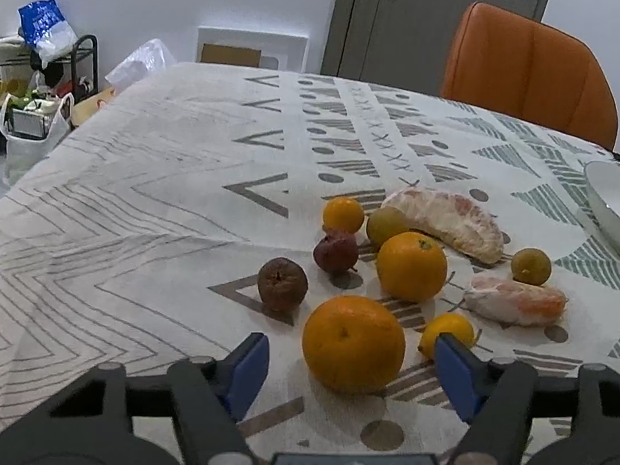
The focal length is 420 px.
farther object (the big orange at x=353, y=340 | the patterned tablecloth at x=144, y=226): the patterned tablecloth
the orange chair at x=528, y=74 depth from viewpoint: 0.810 metres
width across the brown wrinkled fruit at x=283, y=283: 0.026 metres
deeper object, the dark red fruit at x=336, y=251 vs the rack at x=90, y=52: the rack
